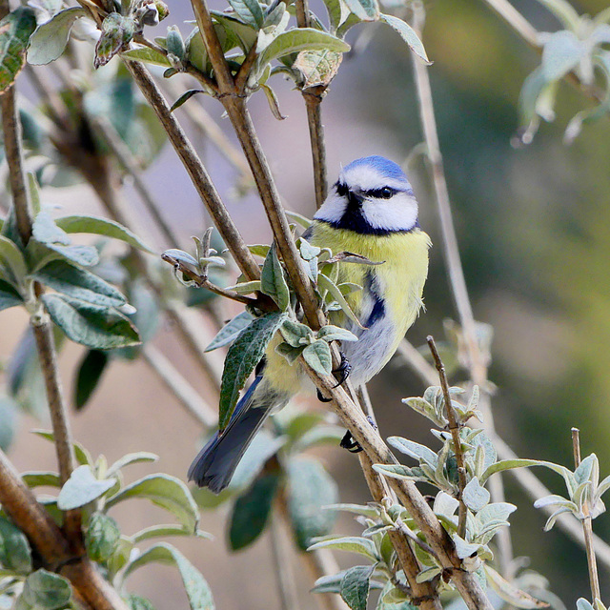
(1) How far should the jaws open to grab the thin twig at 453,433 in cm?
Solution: 0.2 centimetres
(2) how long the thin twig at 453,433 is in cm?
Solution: 5.5 centimetres
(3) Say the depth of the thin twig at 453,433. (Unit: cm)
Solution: 31.2 centimetres
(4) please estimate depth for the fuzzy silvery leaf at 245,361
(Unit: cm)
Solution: 31.5 centimetres
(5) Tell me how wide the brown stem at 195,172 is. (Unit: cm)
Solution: 0.4 centimetres
